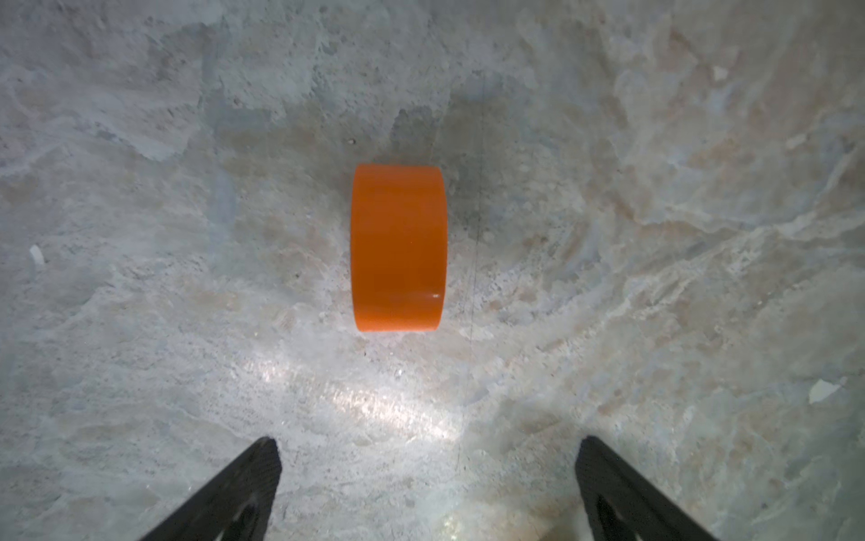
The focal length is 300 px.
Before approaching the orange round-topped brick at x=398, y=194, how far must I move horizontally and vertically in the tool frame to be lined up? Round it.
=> 0.01 m left, then 0.06 m up.
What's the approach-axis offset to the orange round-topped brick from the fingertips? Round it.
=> 0.04 m.
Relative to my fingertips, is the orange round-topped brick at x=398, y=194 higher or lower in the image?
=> Higher.
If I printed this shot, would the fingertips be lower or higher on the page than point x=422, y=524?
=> Higher.
